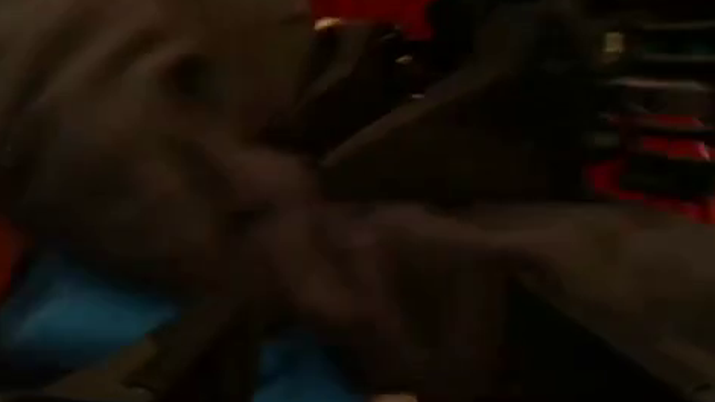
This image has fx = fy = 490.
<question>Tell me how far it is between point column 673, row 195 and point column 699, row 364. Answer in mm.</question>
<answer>around 87 mm</answer>
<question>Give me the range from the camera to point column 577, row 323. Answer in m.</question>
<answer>around 0.080 m</answer>
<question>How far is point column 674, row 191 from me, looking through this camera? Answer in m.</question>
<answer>around 0.137 m</answer>
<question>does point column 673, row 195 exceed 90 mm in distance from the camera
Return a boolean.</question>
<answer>true</answer>
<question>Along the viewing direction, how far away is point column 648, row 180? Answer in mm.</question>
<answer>around 141 mm</answer>
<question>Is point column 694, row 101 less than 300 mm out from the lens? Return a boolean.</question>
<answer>true</answer>
